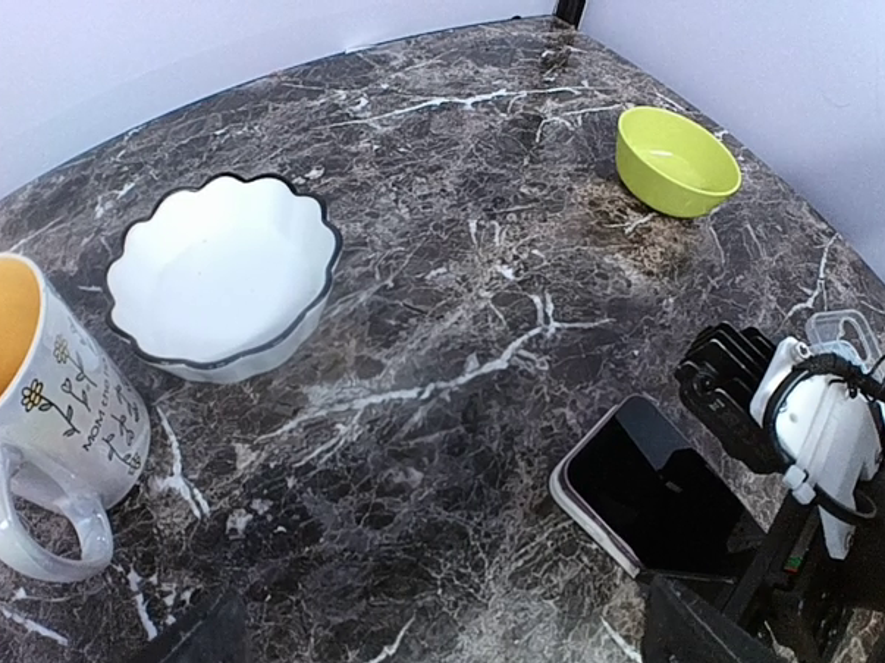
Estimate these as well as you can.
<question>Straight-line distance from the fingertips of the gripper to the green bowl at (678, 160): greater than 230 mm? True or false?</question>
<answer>True.</answer>
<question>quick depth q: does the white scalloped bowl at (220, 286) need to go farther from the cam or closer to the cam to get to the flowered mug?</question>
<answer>closer</answer>
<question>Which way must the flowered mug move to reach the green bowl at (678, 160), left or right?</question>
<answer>right</answer>
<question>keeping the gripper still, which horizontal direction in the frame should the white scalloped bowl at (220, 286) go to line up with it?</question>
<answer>right</answer>
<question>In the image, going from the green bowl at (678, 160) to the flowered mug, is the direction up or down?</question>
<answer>down</answer>
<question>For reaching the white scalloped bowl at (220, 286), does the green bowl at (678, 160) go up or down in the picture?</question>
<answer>down</answer>
